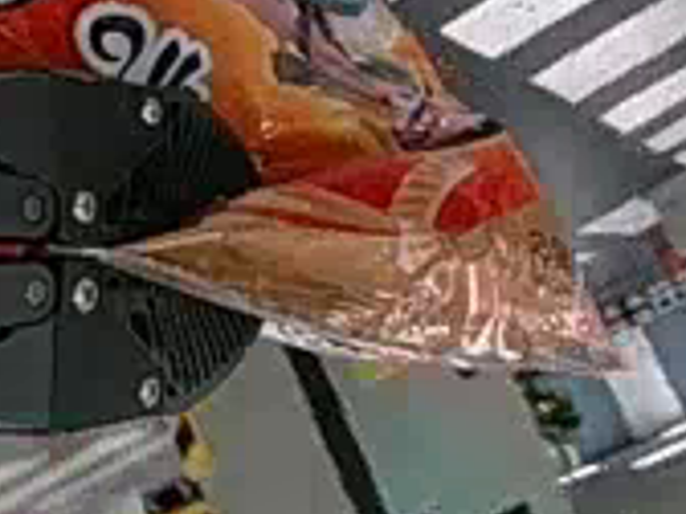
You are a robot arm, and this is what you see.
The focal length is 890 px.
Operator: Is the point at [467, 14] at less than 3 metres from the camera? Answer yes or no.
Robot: Yes
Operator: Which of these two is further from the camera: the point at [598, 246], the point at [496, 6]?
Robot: The farther one is the point at [598, 246].
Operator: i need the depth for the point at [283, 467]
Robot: Maybe 2.47 metres.
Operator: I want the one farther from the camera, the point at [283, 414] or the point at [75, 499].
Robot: The point at [75, 499] is the farther one.
